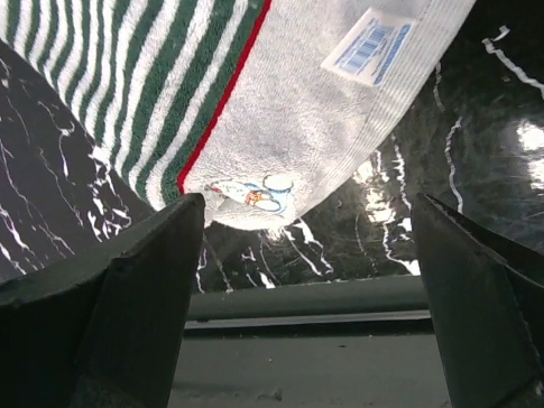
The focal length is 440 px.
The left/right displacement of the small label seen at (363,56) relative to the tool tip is 28 mm right.
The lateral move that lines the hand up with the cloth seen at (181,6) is 69 mm left.
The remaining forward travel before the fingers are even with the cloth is 134 mm.
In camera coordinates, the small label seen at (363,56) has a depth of 217 mm.
